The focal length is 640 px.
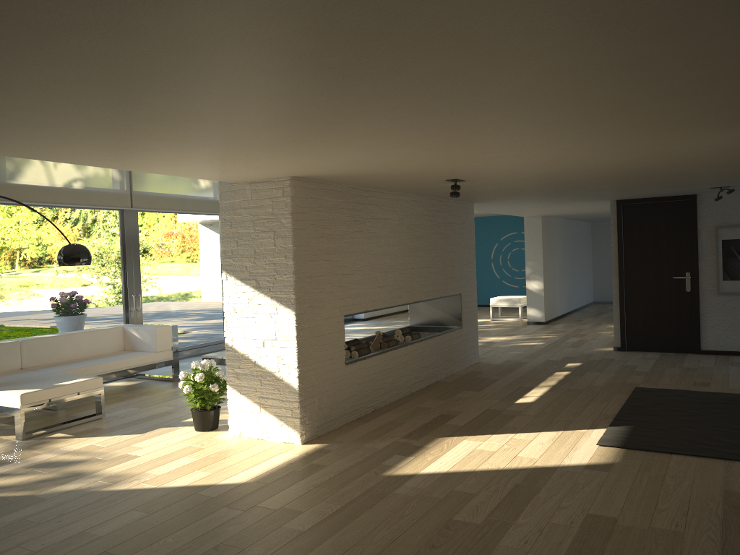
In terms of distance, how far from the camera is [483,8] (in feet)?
5.13

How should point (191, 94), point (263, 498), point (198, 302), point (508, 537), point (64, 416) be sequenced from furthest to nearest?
point (198, 302), point (64, 416), point (263, 498), point (508, 537), point (191, 94)

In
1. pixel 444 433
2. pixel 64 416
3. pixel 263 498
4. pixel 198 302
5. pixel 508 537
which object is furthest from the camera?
pixel 198 302

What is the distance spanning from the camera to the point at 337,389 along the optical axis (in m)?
5.10

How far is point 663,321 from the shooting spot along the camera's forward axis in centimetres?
805

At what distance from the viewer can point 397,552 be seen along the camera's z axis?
293cm

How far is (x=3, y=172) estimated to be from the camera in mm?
6877

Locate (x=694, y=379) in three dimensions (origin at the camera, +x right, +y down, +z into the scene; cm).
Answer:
(325, 110, 643)

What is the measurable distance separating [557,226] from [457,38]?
11.2 m

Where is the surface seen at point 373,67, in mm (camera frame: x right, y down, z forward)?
(10, -636, 2021)

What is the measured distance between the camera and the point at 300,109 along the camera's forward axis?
2.55 metres

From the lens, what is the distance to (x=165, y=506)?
141 inches

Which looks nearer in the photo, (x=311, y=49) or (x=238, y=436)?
(x=311, y=49)

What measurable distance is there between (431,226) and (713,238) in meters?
3.63

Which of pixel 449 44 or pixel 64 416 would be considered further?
pixel 64 416

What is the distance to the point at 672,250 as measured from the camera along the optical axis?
7.97 m

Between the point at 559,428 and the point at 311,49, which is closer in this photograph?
the point at 311,49

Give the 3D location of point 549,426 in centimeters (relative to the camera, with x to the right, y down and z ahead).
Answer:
(138, 120, 492)

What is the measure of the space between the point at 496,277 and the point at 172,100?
13.7 metres

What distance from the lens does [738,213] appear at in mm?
7579

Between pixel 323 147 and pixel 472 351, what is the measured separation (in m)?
4.80

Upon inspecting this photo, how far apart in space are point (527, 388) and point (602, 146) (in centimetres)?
314

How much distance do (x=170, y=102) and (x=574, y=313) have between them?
12.0 m
